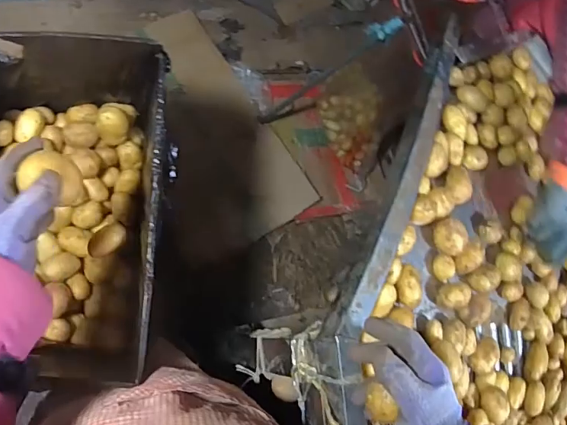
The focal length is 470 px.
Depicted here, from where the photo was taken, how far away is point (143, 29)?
1.219 metres

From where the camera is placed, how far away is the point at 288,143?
1.290 meters

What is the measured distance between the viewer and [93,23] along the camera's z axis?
1.192 metres

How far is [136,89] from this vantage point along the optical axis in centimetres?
63.4

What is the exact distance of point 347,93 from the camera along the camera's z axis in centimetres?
124.3

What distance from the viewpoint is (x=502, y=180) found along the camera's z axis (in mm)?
706

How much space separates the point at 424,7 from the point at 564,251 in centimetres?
69.6

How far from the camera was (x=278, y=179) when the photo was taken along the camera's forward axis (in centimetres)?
127.0

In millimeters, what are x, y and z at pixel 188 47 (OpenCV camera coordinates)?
(-239, -457, 1226)

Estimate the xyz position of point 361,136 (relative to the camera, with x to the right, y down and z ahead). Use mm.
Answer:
(228, -214, 1316)

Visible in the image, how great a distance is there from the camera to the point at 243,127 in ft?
4.100

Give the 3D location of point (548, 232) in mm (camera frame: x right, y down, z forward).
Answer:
(386, 17, 591)

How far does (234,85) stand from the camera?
1.238 meters
